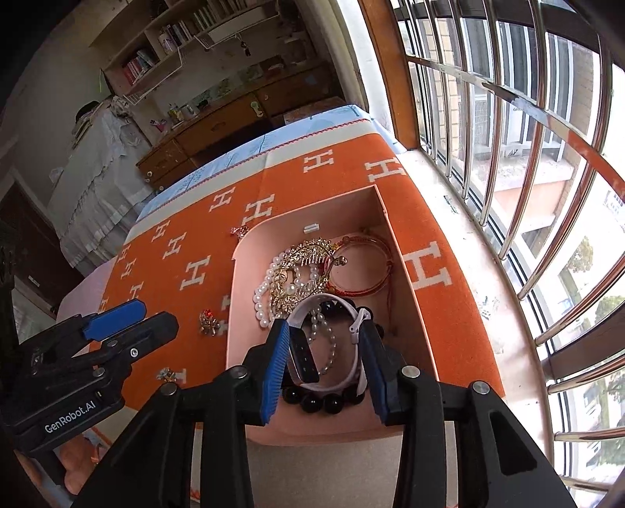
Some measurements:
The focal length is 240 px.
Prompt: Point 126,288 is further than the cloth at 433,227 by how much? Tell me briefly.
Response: Depth difference is 14.4 cm.

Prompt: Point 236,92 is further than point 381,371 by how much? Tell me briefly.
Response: Depth difference is 90.6 cm.

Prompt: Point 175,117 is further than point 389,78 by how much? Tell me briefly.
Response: Depth difference is 53.6 cm.

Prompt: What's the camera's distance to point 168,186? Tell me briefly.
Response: Maybe 116.7 cm.

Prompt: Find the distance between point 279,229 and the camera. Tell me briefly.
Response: About 21.6 cm.

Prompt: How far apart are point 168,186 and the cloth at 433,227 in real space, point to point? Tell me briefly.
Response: Somewhere around 148.8 cm.

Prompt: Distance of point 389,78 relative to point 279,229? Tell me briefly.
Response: Roughly 78.5 cm in a straight line.

